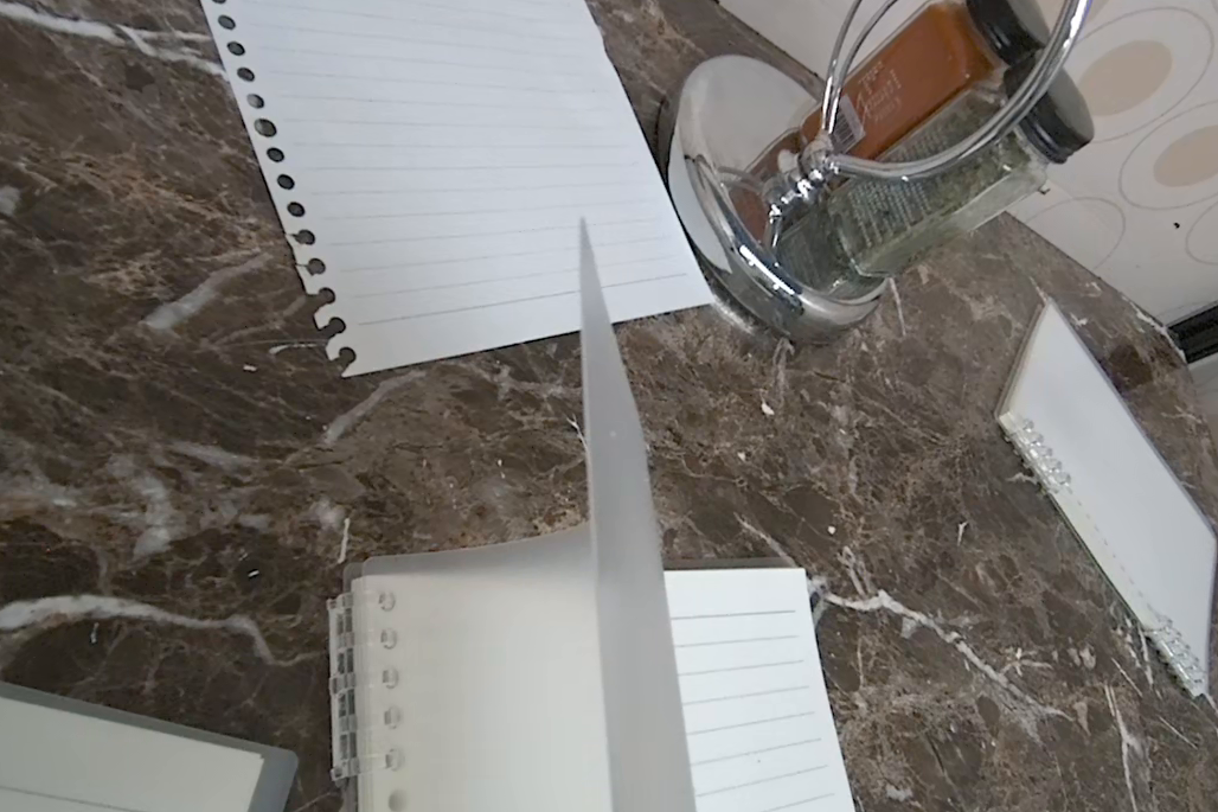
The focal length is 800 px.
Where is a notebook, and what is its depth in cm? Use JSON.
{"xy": [1074, 432], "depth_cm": 50.7}
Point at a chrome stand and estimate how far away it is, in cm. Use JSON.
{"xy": [742, 100], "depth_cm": 39.2}
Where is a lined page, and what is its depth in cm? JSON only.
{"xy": [410, 46], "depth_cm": 30.4}
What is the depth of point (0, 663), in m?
0.172
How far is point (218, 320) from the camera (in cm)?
22.5
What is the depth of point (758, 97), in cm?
40.2
